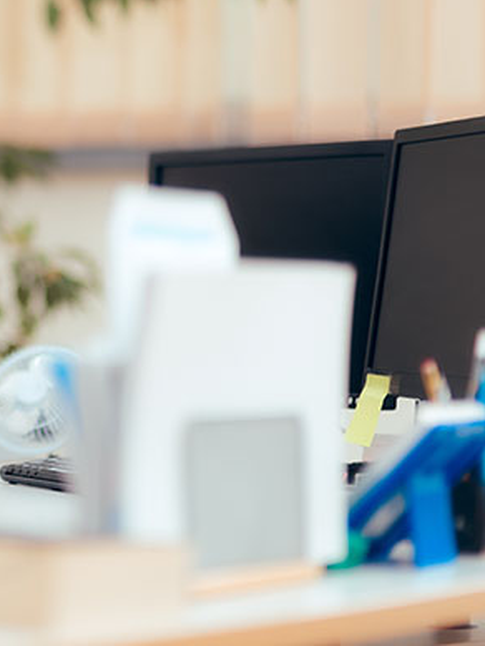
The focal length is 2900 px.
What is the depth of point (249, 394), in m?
2.547
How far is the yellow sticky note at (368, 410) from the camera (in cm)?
329.5
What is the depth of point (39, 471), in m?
3.170
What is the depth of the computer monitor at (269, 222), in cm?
351.2
